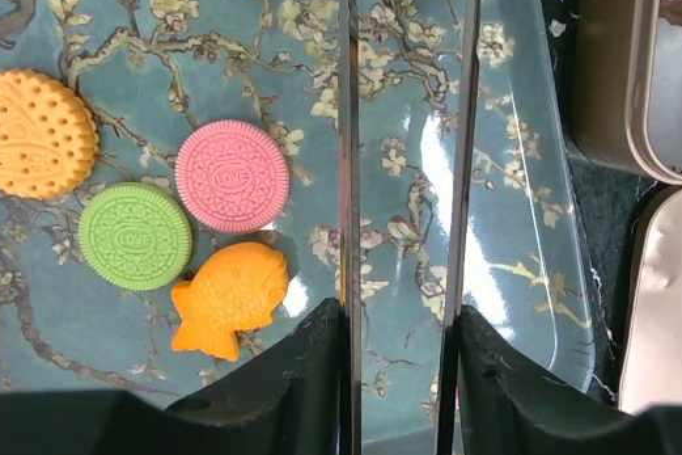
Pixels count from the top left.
Does hugging the right side of the frame give more or less clearance from the orange cookie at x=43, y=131 than hugging the left side?
Answer:
More.
Which direction, right or left, do you sweep the orange cookie to get it farther from the gripper, as the camera sees it?
Answer:
Left.
